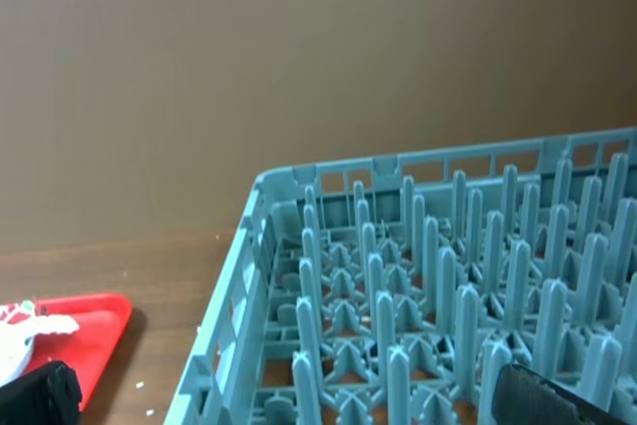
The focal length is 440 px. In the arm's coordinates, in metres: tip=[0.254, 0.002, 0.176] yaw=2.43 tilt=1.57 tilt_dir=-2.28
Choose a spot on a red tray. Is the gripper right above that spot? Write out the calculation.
Red tray: at (85, 348)
Going straight down, the gripper lands: below the picture
Offset right in the picture ≈ -0.226 m
Offset up in the picture ≈ 0.266 m
Picture right, in the arm's axes = (cos(yaw), sin(yaw)) = (cos(2.43), sin(2.43)) = (-0.757, 0.653)
Picture up, in the arm's axes = (-sin(yaw), cos(yaw)) = (-0.653, -0.757)
Move = offset right * picture right + offset up * picture up = -0.226 * (-0.757, 0.653) + 0.266 * (-0.653, -0.757) = (-0.003, -0.349) m
Target = tip + move = (0.254, 0.002) + (-0.003, -0.349) = (0.251, -0.347) m
Length of the move = sqrt((-0.003)^2 + (-0.349)^2) = 0.349 m
Lined up (within 0.02 m)? 0.349 >= 0.02, so no
